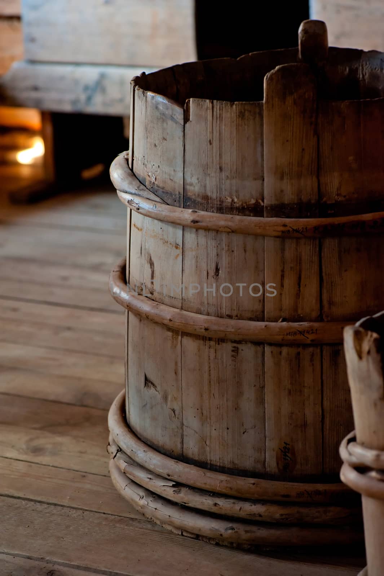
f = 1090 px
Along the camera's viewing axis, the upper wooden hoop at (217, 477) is 163.6 cm out.
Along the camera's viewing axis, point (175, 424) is 168.2 cm out.
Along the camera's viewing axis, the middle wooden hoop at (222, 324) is 157.0 cm out.
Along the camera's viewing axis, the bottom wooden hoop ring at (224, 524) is 163.8 cm out.
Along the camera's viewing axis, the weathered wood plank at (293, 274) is 154.7 cm out.
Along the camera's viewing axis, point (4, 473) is 184.7 cm out.
